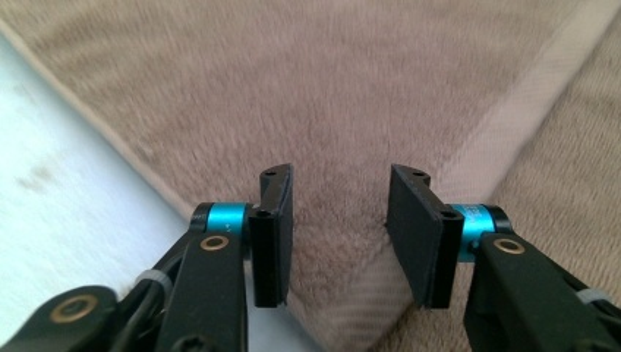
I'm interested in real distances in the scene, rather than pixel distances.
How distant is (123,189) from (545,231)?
15.2 cm

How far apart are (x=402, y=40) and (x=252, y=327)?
0.151m

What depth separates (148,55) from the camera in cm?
15.1

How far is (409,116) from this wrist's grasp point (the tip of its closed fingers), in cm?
5.0

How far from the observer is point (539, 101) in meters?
0.141

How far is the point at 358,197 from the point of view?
0.107 meters

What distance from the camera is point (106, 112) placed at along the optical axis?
12.9cm

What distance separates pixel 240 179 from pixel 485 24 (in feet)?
0.526

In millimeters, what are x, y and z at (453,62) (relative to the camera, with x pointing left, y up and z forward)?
(-72, 57, 160)

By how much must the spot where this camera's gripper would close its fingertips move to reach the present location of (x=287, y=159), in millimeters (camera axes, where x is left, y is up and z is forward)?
(18, 14, 4)

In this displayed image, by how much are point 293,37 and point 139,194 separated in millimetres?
106

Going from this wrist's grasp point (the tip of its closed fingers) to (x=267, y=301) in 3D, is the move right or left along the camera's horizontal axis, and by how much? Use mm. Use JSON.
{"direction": "left", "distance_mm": 20}

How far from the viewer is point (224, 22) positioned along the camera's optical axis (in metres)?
0.168

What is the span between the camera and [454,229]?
0.069m

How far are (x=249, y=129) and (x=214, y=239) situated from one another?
0.064 m

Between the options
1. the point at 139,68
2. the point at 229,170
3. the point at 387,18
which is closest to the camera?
the point at 229,170

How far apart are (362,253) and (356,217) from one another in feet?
0.038

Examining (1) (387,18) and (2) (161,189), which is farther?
(1) (387,18)

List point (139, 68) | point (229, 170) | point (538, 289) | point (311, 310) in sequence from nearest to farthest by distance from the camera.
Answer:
point (538, 289), point (311, 310), point (229, 170), point (139, 68)

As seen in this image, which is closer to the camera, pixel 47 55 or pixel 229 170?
pixel 229 170

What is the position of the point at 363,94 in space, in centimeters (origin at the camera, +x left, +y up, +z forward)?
(-2.4, 3.6, 14.2)

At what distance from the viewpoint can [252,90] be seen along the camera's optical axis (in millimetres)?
141

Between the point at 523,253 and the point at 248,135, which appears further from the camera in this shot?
the point at 248,135

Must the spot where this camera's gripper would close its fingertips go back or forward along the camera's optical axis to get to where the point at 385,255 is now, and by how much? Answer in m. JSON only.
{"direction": "back", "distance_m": 0.018}

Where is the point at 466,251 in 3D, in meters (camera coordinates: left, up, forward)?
(-0.037, -0.018, 0.076)

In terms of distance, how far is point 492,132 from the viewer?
0.418ft

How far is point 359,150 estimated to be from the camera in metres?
0.122
